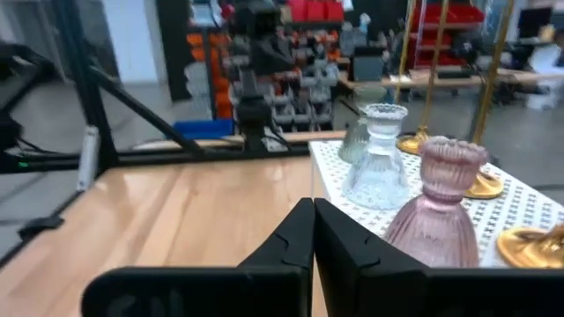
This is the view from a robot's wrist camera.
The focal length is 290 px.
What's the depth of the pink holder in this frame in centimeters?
17.9 centimeters
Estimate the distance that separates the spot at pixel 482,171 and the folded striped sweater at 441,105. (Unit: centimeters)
I don't see the folded striped sweater anywhere in the frame.
